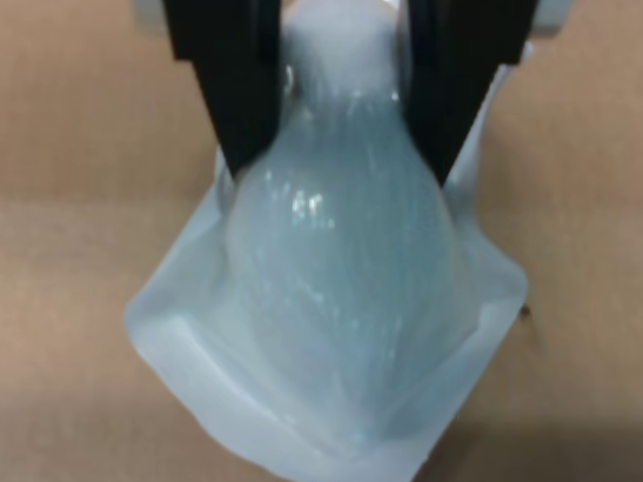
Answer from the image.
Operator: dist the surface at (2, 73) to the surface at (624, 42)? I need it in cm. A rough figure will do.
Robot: Approximately 13 cm
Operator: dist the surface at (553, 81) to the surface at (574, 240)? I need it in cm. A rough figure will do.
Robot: Approximately 4 cm
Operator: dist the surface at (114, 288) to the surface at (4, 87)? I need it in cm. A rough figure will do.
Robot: Approximately 5 cm
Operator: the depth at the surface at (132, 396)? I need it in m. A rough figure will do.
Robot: Approximately 0.12 m
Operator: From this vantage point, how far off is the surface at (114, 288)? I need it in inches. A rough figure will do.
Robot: Approximately 5 in
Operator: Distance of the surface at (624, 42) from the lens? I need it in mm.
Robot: Approximately 158 mm
